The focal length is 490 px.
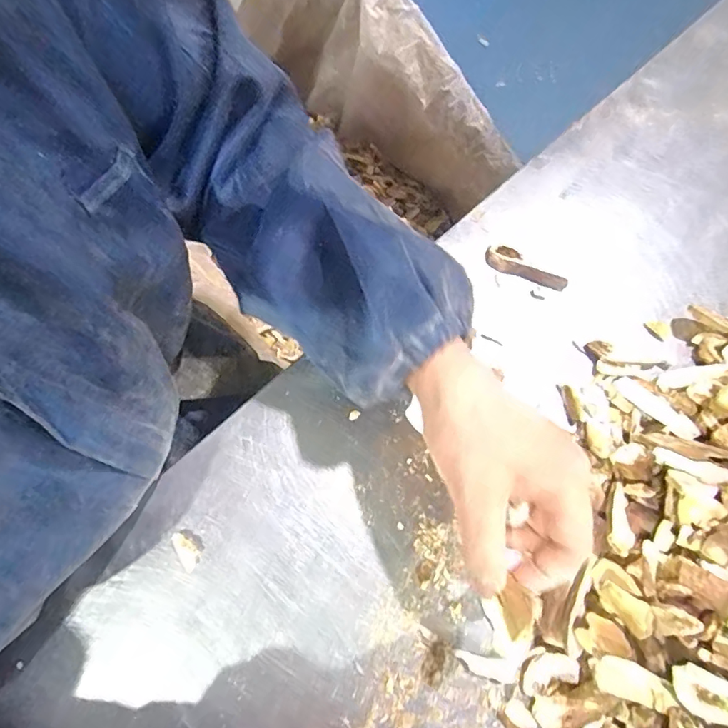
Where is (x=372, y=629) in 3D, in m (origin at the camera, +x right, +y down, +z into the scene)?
(0.005, 0.159, 0.295)

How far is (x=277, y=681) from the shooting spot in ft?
0.93

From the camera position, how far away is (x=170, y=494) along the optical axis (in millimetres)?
313

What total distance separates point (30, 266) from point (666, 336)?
398 millimetres

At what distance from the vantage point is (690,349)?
36.8 cm

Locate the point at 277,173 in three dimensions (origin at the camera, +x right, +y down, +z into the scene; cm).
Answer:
(-4.7, -10.3, 26.8)

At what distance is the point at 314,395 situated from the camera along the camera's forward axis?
0.34 metres

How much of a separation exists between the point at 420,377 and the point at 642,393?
0.637 ft

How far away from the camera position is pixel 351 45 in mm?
693

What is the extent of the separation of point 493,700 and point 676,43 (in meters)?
0.60

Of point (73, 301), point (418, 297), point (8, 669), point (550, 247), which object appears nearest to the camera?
point (73, 301)

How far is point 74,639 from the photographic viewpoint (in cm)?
28.0

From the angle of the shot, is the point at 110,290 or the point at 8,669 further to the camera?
the point at 8,669

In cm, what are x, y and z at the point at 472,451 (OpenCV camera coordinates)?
(5.1, 4.1, 23.2)

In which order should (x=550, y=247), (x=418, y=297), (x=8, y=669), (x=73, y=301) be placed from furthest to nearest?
(x=550, y=247) > (x=8, y=669) > (x=418, y=297) > (x=73, y=301)

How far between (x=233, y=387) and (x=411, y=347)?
0.695 ft

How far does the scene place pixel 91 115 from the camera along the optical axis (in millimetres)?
197

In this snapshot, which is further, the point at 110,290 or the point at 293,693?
the point at 293,693

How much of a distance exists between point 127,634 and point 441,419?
0.22 meters

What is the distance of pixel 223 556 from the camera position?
0.992 feet

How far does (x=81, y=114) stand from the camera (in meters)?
0.19

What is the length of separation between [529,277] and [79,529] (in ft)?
1.10

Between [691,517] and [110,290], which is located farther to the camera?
[691,517]
